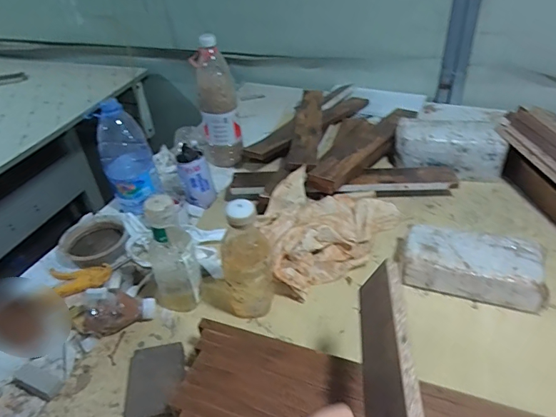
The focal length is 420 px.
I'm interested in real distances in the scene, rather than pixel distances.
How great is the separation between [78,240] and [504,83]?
1.17 meters

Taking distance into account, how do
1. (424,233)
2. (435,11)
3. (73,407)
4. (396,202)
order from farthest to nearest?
(435,11) → (396,202) → (424,233) → (73,407)

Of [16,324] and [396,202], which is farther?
[396,202]

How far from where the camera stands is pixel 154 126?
5.622 feet

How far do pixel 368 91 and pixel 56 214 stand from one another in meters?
1.41

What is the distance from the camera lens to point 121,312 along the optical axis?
0.66 metres

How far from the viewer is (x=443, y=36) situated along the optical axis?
1.17 m

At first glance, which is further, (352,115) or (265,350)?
(352,115)

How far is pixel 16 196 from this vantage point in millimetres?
1656

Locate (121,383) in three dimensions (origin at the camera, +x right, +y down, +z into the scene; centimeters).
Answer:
(-22.5, 25.1, 60.1)

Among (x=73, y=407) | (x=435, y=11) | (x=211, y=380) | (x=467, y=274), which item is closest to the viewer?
(x=211, y=380)

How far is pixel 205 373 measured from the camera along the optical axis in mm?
536

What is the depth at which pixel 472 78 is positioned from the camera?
1.17 meters

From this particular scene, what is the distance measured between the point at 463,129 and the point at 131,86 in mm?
1116

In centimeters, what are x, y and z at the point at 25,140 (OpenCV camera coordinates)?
(-76.6, -20.7, 126.3)

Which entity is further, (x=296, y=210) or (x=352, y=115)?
(x=352, y=115)

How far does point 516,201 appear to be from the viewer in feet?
2.82

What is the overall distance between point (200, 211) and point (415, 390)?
25.75 inches

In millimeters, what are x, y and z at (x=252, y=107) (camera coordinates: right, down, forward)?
(-81, -317, 1308)

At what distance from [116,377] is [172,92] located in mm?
1230

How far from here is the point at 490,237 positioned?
683 mm

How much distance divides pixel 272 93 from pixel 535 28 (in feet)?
2.45

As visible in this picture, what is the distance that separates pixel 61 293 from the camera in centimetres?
76.8
